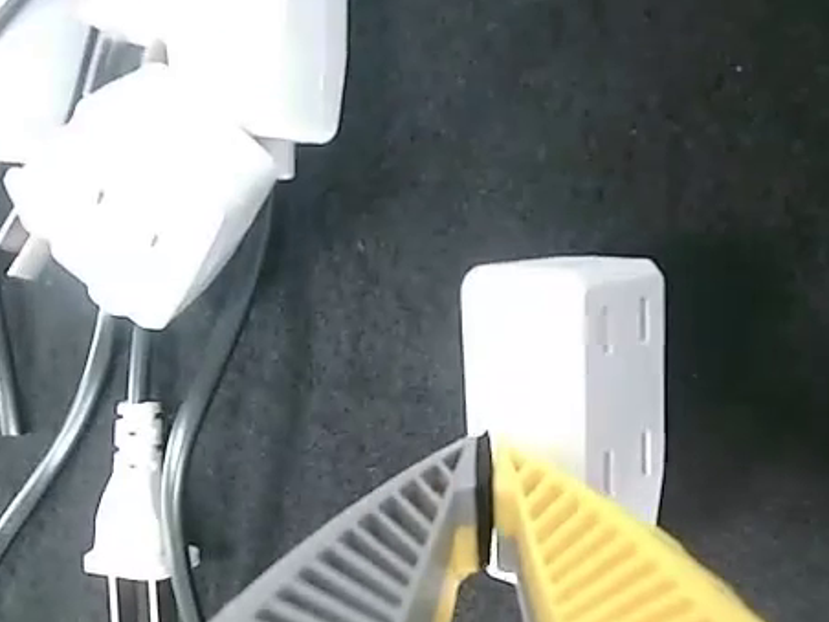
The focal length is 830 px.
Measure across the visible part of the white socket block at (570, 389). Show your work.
Physical size ≈ 3.2 cm
Edges: (464, 391), (662, 389)
Size in the image = sqrt((662 - 464)^2 + (391 - 389)^2) = 198 px
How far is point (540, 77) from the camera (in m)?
0.15
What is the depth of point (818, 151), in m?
0.13
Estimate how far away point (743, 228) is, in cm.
13.7
